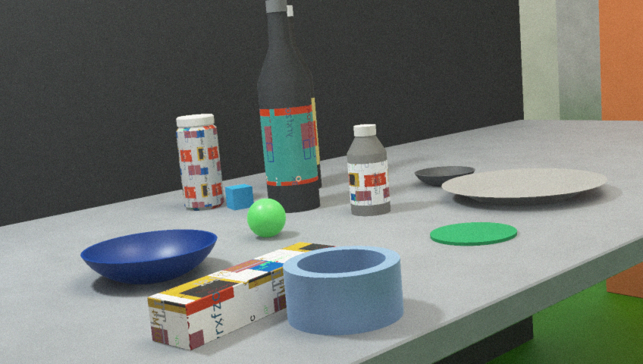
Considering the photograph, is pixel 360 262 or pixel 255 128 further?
pixel 255 128

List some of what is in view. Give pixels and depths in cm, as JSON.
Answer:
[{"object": "jar", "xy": [199, 162], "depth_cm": 121.2}, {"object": "coaster", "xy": [473, 233], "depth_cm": 92.3}]

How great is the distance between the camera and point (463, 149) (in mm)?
1653

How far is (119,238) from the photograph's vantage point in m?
0.922

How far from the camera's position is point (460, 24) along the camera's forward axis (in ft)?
6.366

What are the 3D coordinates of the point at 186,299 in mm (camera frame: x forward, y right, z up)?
(644, -108, -94)

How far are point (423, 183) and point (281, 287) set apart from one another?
626 mm

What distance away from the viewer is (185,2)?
1429 mm

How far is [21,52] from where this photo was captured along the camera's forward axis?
4.072 feet

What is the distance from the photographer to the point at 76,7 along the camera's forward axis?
129.6 cm

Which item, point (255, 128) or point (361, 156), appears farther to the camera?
point (255, 128)

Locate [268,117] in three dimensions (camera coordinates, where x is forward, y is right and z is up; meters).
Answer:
(1.139, -0.075, 0.091)

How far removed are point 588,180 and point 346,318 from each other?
61.7cm

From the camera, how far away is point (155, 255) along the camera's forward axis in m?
0.923

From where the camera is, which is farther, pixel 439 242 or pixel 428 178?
pixel 428 178

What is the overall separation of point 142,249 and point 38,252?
0.192 metres

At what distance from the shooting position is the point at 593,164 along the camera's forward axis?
1.347 metres

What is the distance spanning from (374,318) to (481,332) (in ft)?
0.335
